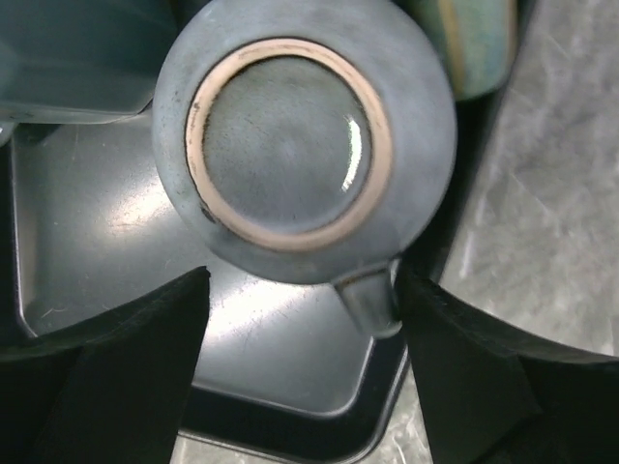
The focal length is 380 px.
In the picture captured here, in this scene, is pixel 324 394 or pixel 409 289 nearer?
pixel 409 289

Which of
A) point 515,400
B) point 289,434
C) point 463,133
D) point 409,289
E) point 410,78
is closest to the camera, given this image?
point 515,400

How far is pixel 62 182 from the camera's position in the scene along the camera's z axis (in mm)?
200

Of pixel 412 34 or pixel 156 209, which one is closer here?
pixel 412 34

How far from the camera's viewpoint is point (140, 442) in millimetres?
90

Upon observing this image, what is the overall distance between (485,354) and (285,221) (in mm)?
63

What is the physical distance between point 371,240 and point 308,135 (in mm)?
35

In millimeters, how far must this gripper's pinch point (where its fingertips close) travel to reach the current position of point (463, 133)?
92

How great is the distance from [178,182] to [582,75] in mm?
172

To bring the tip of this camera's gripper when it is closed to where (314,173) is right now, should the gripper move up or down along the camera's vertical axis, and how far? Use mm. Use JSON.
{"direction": "up", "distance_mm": 34}

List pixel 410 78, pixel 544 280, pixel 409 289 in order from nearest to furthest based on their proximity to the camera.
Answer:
pixel 410 78 → pixel 409 289 → pixel 544 280

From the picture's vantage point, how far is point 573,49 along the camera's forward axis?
0.522ft

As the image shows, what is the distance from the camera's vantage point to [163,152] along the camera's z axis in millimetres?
113

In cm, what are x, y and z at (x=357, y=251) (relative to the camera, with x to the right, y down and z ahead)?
(1.2, 0.7, 11.4)

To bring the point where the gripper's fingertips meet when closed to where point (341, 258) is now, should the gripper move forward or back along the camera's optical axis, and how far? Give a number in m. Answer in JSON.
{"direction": "back", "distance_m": 0.034}

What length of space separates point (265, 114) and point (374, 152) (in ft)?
0.10

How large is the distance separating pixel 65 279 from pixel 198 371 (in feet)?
0.31

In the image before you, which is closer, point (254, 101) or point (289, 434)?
point (254, 101)

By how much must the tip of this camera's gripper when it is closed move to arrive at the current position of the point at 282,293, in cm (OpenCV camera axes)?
(-1.3, 1.6, 5.8)

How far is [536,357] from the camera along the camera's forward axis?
2.45 inches

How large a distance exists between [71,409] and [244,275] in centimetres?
14.1

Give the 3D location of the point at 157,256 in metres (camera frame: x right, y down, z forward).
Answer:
(-0.088, 0.015, 0.208)

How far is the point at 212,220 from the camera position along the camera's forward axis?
11.4 centimetres

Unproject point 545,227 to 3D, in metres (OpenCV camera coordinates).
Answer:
(0.111, -0.001, 0.183)

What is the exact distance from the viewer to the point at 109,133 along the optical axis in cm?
19.0

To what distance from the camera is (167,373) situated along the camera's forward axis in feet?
0.35

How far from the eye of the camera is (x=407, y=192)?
0.347 feet
